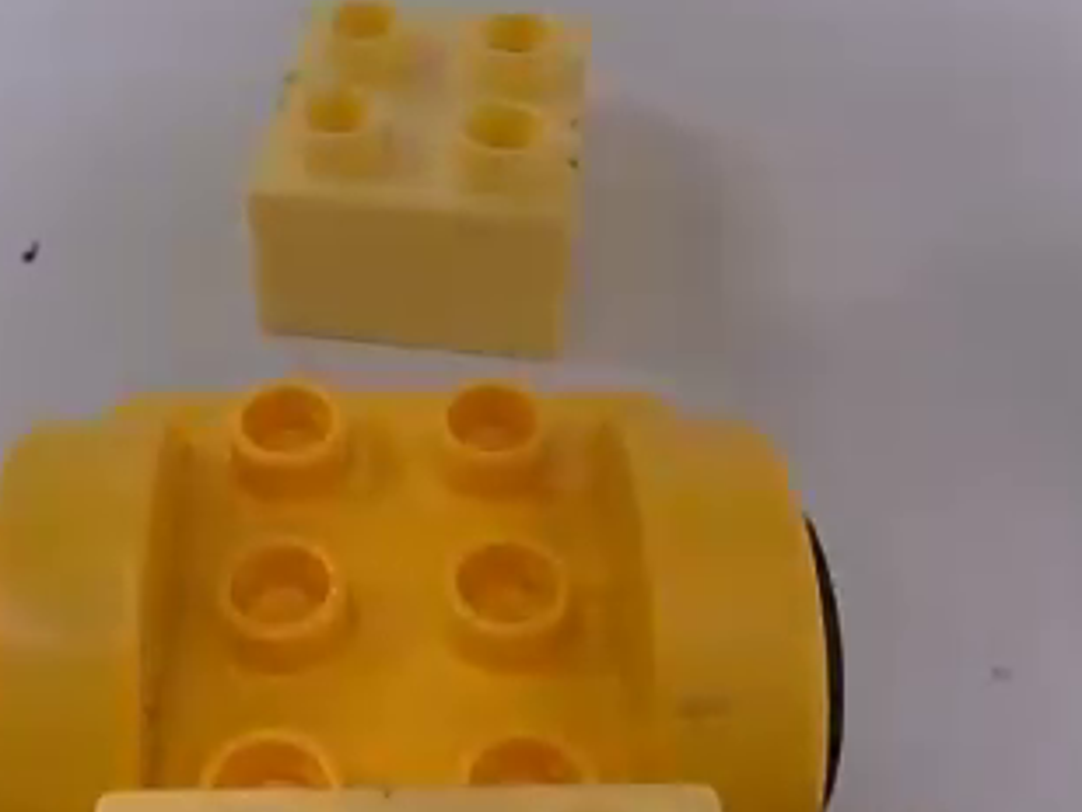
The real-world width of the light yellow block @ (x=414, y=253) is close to 1.3 inches.
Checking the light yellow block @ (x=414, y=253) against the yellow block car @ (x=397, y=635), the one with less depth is the yellow block car.
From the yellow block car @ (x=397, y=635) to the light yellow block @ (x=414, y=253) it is 2.1 inches.
